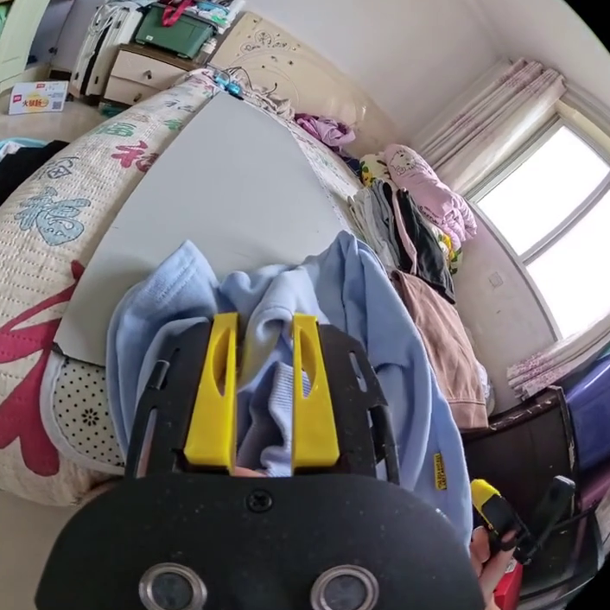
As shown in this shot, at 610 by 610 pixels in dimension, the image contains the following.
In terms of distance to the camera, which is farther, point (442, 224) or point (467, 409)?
point (442, 224)

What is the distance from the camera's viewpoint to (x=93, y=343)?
12.4 cm

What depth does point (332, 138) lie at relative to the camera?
5.640ft

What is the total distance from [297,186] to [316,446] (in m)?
0.65

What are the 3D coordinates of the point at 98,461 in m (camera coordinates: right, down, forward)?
(-0.130, 0.104, 0.098)

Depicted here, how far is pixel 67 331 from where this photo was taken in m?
0.11

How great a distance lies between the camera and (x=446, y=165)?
177.5 centimetres

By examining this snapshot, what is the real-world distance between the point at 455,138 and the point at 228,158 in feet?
7.61

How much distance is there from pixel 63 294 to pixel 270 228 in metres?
0.30

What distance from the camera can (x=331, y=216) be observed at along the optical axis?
0.64m

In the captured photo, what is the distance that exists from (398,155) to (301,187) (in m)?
1.39

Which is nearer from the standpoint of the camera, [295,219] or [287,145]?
[295,219]

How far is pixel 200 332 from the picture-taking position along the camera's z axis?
0.319ft

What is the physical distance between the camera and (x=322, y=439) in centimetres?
6.5

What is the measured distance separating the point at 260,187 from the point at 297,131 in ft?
4.33

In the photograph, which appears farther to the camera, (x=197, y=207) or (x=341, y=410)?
(x=197, y=207)

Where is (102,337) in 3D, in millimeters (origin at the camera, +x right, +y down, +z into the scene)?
(-142, 23, 131)

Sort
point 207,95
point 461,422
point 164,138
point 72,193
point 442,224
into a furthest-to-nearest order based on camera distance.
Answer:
point 442,224
point 207,95
point 461,422
point 164,138
point 72,193

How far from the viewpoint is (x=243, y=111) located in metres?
0.87

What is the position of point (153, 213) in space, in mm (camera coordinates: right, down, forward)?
(-167, -105, 226)

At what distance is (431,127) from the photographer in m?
1.89

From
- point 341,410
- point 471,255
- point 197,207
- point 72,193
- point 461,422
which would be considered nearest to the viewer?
point 341,410

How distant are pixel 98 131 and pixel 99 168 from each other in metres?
0.17
